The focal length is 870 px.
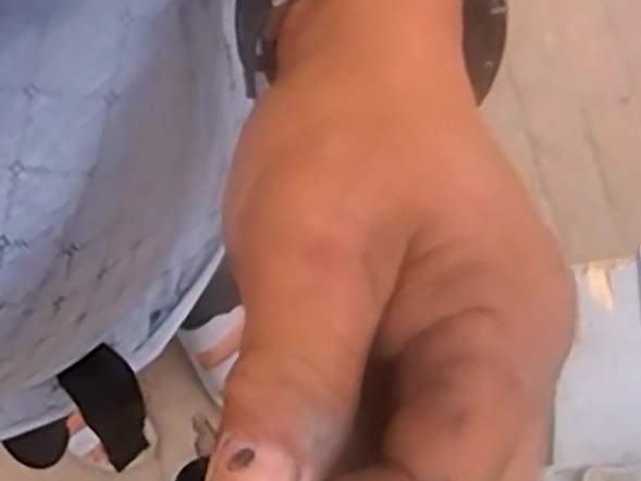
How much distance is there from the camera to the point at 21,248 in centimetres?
22.9

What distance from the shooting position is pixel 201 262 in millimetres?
471

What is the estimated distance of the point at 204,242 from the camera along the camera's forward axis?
46.4cm

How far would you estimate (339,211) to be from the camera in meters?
0.172

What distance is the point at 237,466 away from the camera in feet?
0.554

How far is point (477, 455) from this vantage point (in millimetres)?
162

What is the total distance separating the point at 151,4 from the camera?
0.228m

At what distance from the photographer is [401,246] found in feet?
0.574

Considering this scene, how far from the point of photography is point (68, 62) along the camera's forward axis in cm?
22.2

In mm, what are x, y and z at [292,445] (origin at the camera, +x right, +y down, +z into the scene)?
(-6, 41, 169)
